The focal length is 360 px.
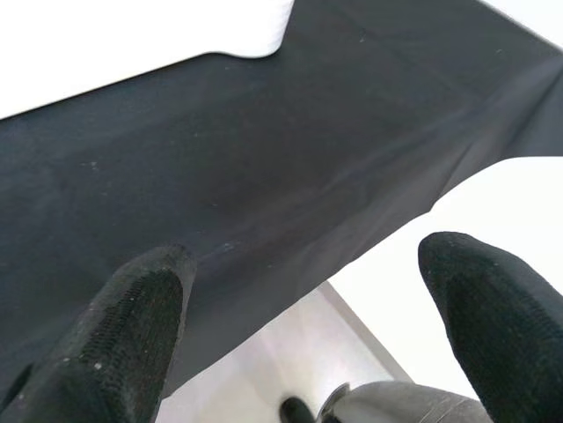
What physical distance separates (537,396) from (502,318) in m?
0.01

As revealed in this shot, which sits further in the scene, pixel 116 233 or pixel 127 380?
pixel 116 233

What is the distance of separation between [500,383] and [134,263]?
0.259 ft

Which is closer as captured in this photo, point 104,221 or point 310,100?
point 104,221

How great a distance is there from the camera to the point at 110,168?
187 mm

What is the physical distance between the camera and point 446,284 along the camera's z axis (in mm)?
86

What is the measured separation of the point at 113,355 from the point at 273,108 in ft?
0.65

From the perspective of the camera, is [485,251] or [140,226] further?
[140,226]

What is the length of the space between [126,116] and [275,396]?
2.615 ft

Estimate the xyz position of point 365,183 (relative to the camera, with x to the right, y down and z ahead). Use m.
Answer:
(0.053, -0.018, 0.237)

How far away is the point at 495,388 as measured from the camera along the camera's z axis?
7.1 cm

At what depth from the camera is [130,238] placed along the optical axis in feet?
0.56

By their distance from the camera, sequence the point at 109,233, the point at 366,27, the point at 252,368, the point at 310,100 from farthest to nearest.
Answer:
the point at 252,368
the point at 366,27
the point at 310,100
the point at 109,233

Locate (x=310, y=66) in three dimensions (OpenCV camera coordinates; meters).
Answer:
(0.021, -0.111, 0.277)

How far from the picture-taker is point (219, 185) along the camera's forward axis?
200 millimetres

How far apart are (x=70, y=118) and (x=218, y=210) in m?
0.10

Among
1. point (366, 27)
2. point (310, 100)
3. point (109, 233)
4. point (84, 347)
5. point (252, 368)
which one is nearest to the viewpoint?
point (84, 347)

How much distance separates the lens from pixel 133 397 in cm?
6.4

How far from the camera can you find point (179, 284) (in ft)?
0.28

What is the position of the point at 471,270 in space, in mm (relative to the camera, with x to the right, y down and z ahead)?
(41, 13, 78)

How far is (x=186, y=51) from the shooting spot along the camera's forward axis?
22.3 cm

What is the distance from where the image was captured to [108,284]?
74 mm

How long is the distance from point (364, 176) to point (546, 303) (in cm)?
17.6
